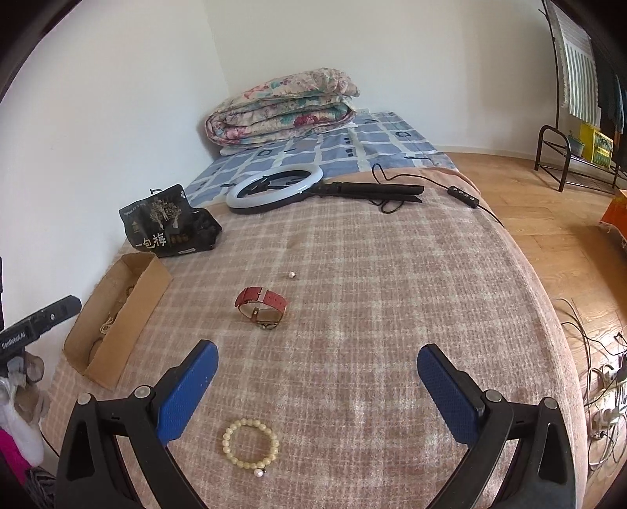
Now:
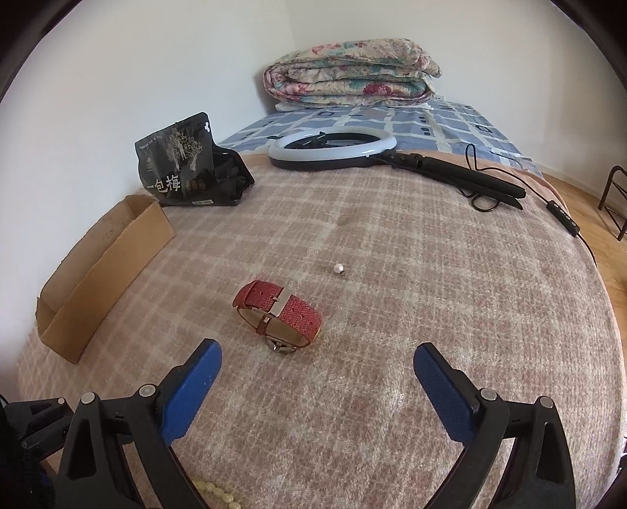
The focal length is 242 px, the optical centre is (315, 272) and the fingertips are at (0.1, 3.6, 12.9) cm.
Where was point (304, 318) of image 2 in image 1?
[276, 300]
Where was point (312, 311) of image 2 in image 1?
[280, 297]
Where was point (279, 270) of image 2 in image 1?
[256, 284]
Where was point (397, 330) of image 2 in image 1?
[332, 299]
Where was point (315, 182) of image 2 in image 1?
[267, 220]
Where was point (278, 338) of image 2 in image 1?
[264, 320]
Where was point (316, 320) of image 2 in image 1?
[283, 301]
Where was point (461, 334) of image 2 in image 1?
[373, 293]
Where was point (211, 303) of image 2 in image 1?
[217, 314]
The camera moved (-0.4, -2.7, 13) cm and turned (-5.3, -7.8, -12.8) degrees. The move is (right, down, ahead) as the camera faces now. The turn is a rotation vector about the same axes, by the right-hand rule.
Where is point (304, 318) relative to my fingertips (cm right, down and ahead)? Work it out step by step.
In image 1: (276, 300)
Lens distortion: small
With the camera's turn undone = (276, 300) rotated by (5.3, 7.8, 12.8) degrees = (306, 272)
Parallax in y = 272 - 318 = -46 px
Pixels from centre = 272 - 272 = 0 px
Depth = (focal length × move down - pixels from centre × move ahead) / parallax = (242 × (-2.7) - 0 × 13) / (-46) = (-653.4 - 0) / (-46) = -653.4 / (-46) = 14.2 cm
Right of the camera = (x - centre x) × depth / focal length = (304 - 315) × 14.2 / 242 = -0.6 cm
Down from the camera = (y - centre y) × depth / focal length = (318 - 272) × 14.2 / 242 = 2.7 cm
Offset = (right, down, depth) - fingertips = (-0.6, 2.7, 14.2) - (0.1, 3.6, 12.9) = (-0.7, -0.9, 1.3) cm
Would the fingertips close on that exact spot? maybe
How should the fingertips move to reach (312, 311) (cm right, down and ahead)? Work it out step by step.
In image 1: (280, 297)
Lens distortion: small
With the camera's turn undone = (280, 297) rotated by (5.3, 7.8, 12.8) degrees = (311, 270)
Parallax in y = 270 - 311 = -41 px
Pixels from centre = 270 - 272 = -2 px
Depth = (focal length × move down - pixels from centre × move ahead) / parallax = (242 × (-2.7) - (-2) × 13) / (-41) = (-653.4 - (-26)) / (-41) = -627.4 / (-41) = 15.3 cm
Right of the camera = (x - centre x) × depth / focal length = (312 - 315) × 15.3 / 242 = -0.2 cm
Down from the camera = (y - centre y) × depth / focal length = (311 - 272) × 15.3 / 242 = 2.5 cm
Offset = (right, down, depth) - fingertips = (-0.2, 2.5, 15.3) - (0.1, 3.6, 12.9) = (-0.3, -1.1, 2.4) cm
Would the fingertips close on that exact spot? no
